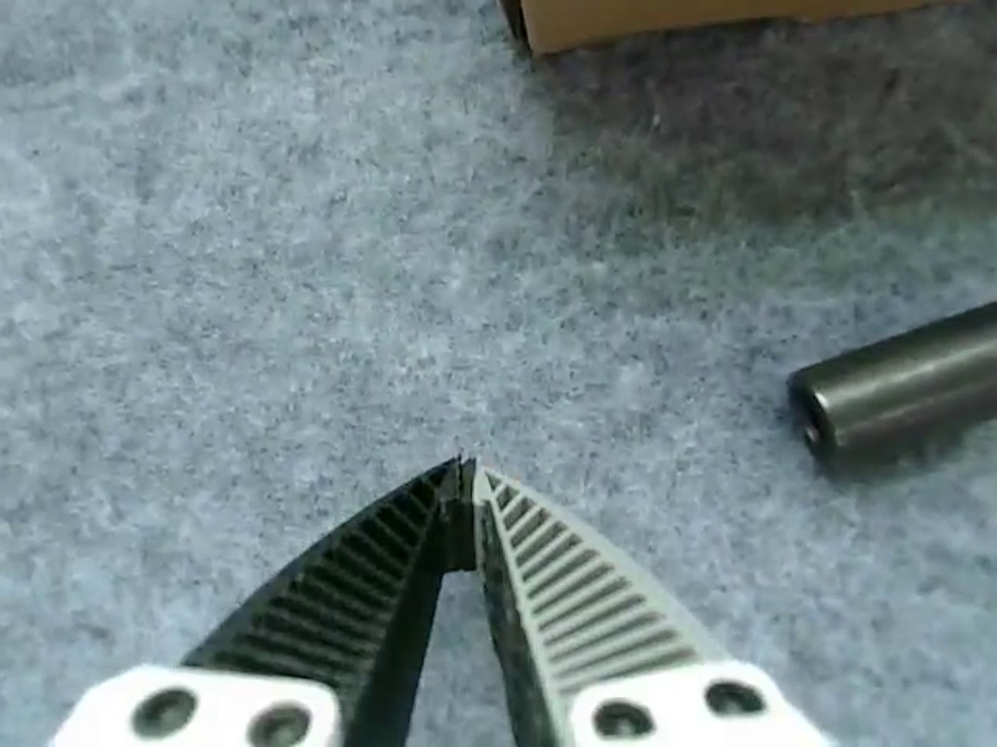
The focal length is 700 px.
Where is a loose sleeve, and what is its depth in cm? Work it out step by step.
Location: (905, 388)
Opposite edges: (887, 338), (925, 442)
Size in pixels = √((925 − 887)² + (442 − 338)²) = 111 px
Physical size ≈ 1.7 cm
Distance from the camera = focal length × physical size / size in pixels = 700 × 1.7 / 111 = 10.7 cm
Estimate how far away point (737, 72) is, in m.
0.13
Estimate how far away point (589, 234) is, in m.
0.13
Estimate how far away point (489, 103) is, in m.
0.14
